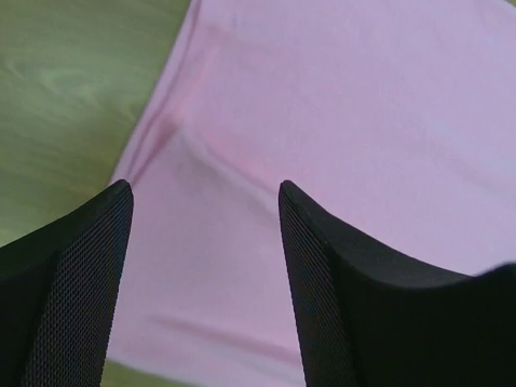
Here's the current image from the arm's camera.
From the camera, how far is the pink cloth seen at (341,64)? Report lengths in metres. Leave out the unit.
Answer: 0.287
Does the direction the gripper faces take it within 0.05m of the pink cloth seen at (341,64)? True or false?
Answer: false
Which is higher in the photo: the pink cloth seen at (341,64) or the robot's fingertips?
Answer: the pink cloth seen at (341,64)
